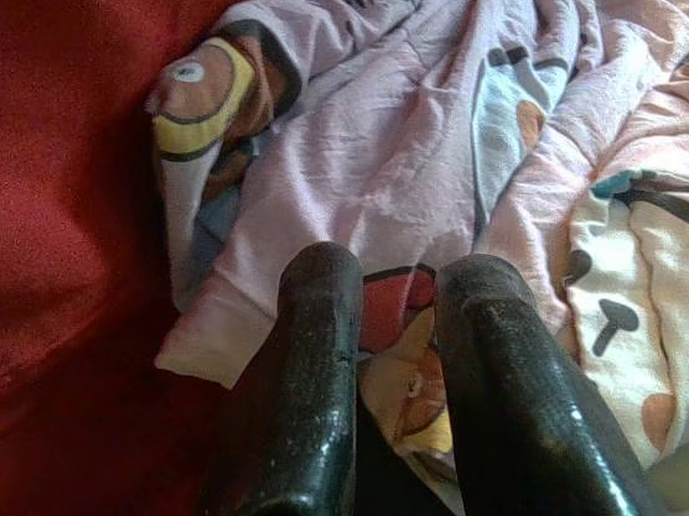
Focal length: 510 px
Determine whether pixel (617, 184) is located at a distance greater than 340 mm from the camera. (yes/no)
no

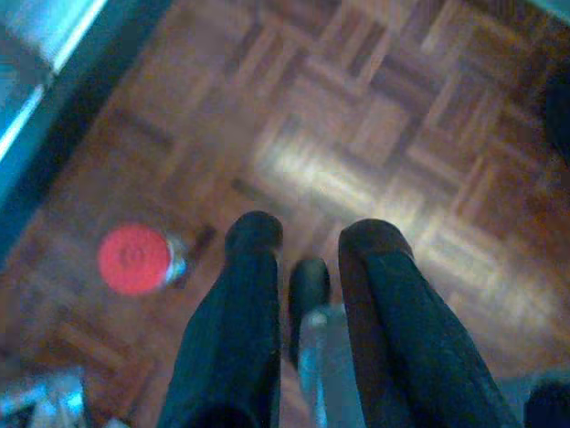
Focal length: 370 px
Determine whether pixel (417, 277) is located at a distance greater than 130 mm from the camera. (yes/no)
no

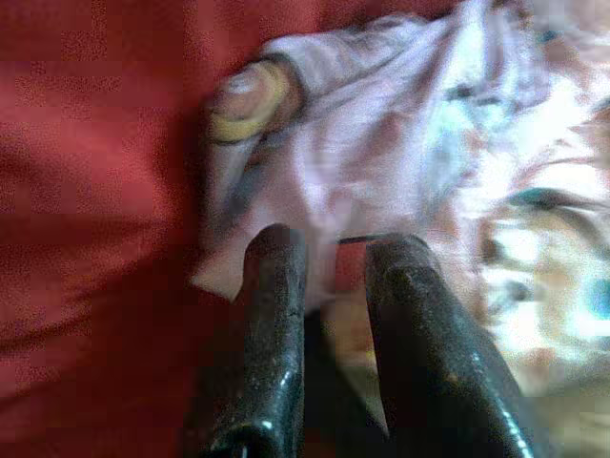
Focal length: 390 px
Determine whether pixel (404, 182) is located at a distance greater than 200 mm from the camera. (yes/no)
yes

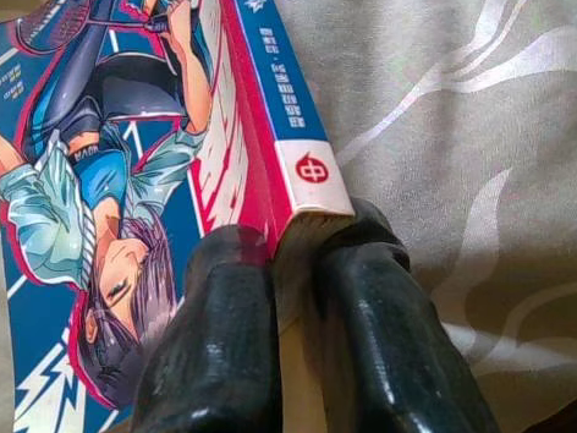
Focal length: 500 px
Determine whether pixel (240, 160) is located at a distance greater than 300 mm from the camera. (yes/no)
no

